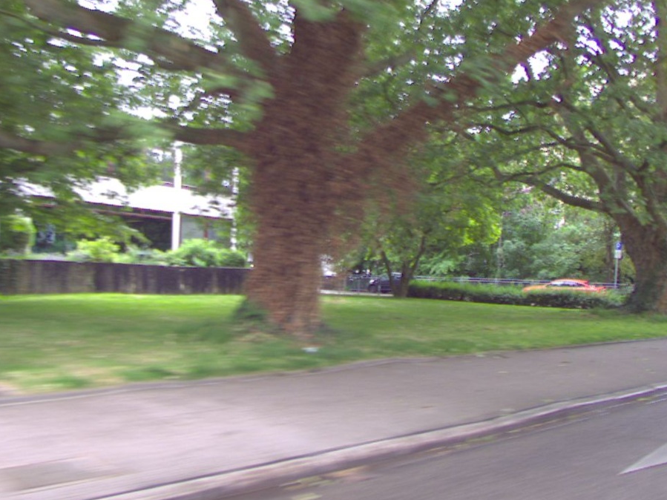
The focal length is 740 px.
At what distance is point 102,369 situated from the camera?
341 inches

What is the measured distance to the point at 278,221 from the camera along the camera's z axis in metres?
13.0

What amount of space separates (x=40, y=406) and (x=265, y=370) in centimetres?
349

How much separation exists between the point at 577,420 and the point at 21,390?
642cm

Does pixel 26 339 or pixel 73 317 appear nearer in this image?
pixel 26 339

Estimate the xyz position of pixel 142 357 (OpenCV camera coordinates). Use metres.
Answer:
(-2.58, 1.40, 9.71)

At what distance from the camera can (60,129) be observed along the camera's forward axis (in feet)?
35.6

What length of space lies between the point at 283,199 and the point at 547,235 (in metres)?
40.0

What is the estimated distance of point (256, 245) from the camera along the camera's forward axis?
42.2 ft

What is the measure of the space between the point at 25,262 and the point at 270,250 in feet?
53.5

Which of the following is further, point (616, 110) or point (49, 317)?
point (616, 110)

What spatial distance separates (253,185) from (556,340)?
7.58 m

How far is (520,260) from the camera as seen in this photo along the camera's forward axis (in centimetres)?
5032

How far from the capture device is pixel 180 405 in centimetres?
751

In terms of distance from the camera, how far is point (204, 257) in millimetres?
34172

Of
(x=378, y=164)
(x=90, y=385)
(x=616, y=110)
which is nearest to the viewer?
(x=90, y=385)

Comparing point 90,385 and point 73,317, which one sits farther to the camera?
point 73,317

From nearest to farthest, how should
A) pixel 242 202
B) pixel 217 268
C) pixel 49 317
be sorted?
1. pixel 242 202
2. pixel 49 317
3. pixel 217 268

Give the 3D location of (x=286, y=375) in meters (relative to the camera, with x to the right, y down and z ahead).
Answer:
(-0.65, 1.63, 9.93)

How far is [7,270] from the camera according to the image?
81.6 ft

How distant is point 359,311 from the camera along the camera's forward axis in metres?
23.2

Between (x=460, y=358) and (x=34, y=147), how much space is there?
841cm

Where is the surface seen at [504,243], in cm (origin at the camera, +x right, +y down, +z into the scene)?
(1149, -36, 5268)
